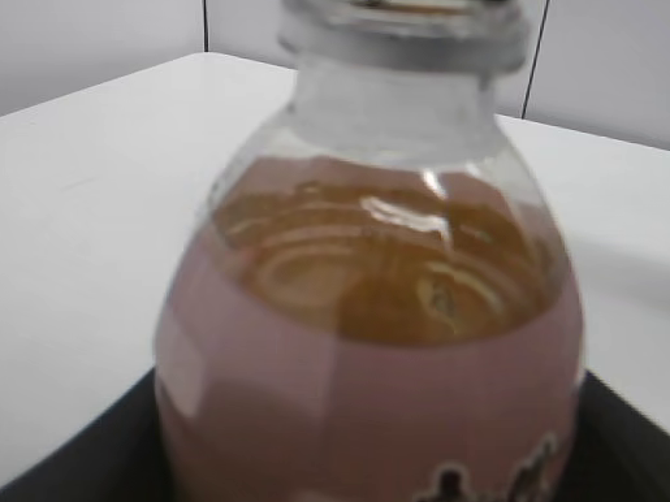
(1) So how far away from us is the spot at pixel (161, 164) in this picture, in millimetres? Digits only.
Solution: 452
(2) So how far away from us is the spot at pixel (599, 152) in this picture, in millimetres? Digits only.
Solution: 534
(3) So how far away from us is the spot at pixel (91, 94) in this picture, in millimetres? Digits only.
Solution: 538
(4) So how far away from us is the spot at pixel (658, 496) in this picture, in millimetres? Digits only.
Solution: 70
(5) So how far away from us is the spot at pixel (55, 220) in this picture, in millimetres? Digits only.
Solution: 375
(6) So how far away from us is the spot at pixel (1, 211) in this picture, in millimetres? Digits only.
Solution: 375
